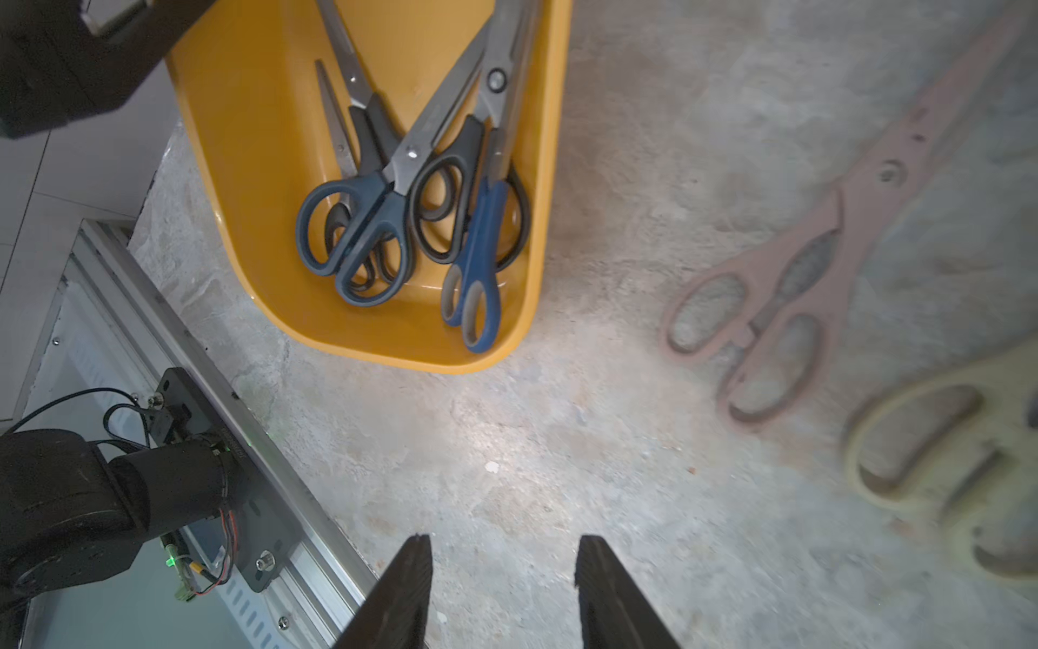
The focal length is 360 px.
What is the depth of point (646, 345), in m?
0.21
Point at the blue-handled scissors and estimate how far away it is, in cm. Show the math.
Position in the image: (470, 282)
Edge pixels: (419, 172), (517, 177)
Apparent span = sqrt((517 - 419)**2 + (177 - 172)**2) = 98 px
Physical span ~ 5.2 cm
Distance = focal length * physical span / apparent span = 360 * 5.2 / 98 = 19.1 cm
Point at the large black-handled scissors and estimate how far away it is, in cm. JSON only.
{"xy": [376, 192], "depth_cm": 19.9}
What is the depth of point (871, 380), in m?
0.17
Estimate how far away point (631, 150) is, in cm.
21.0
